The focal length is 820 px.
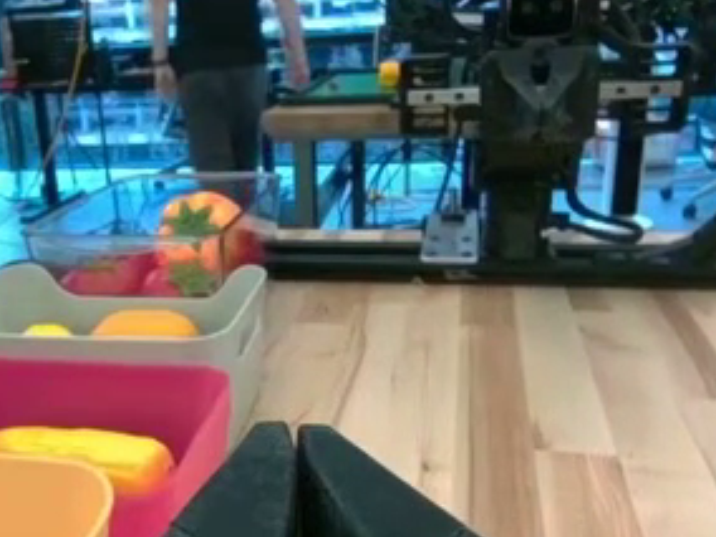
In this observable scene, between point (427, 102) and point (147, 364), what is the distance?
282mm

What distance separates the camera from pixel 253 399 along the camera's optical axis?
0.525 metres

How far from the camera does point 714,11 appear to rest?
63.4cm

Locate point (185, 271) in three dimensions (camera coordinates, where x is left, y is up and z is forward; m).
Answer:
(0.124, -0.002, 0.575)

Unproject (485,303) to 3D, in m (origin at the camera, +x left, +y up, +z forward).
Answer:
(-0.102, -0.030, 0.706)

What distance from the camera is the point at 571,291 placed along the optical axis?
29.07 inches

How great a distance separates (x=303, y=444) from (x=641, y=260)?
69.5 centimetres

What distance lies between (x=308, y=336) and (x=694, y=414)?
0.878ft

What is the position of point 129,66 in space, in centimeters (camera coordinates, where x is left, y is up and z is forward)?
(108.4, 95.5, 380.7)

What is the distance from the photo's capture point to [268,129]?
2.073 metres

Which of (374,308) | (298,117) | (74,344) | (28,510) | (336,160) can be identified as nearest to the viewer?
(28,510)

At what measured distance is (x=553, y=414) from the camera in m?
0.518

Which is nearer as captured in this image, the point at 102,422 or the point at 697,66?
the point at 102,422

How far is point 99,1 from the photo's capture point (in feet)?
12.673

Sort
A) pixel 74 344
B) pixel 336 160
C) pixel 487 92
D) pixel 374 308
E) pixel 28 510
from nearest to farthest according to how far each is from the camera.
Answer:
pixel 28 510, pixel 74 344, pixel 487 92, pixel 374 308, pixel 336 160

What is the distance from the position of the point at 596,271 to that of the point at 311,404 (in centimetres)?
33.0

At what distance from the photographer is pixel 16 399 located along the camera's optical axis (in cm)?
43.2

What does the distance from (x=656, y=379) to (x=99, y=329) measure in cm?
36.5

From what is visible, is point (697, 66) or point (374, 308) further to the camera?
point (374, 308)

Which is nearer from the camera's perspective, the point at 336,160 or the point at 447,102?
the point at 447,102

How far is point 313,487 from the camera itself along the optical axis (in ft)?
0.287

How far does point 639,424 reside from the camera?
0.508 meters

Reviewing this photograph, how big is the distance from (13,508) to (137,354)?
13.0cm
